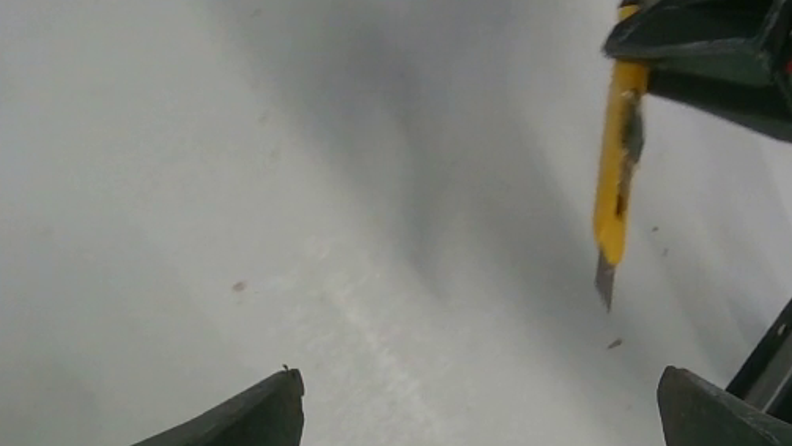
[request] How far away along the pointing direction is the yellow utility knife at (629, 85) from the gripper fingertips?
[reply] 150mm
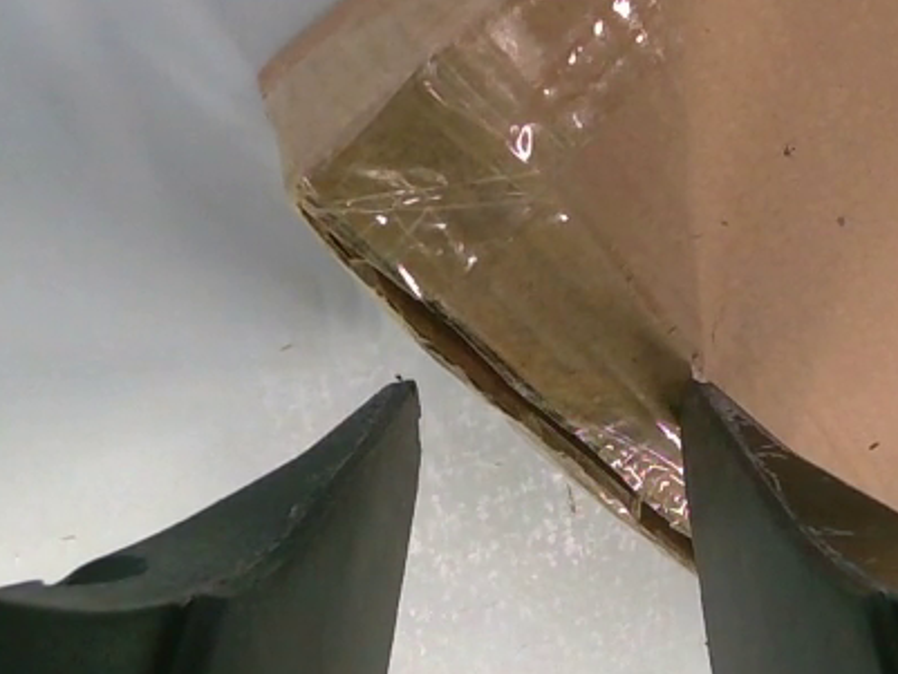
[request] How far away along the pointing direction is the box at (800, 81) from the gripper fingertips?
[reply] 18mm
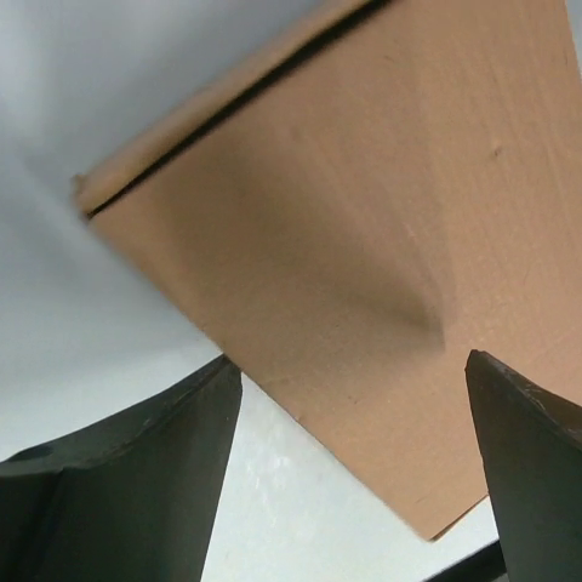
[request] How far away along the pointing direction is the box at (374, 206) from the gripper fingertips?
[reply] 13mm
